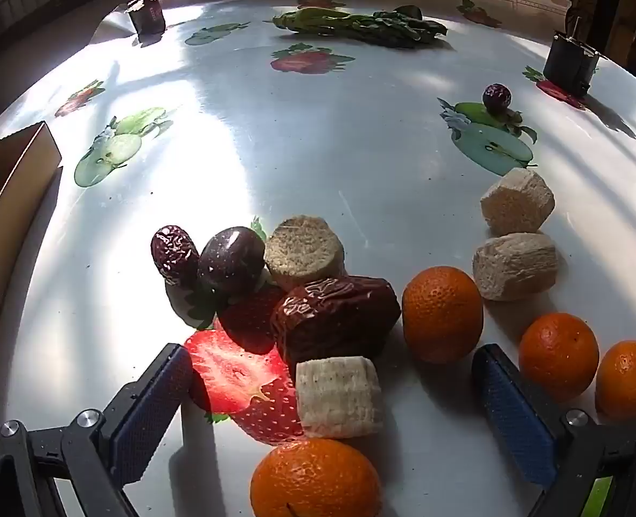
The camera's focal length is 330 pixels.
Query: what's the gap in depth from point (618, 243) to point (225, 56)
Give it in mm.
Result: 147
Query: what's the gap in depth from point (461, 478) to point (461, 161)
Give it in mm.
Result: 87
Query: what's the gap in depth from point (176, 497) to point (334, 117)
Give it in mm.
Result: 115
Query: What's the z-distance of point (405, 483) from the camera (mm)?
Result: 86
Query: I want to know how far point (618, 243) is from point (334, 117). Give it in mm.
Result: 196
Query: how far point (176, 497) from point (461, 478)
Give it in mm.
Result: 96
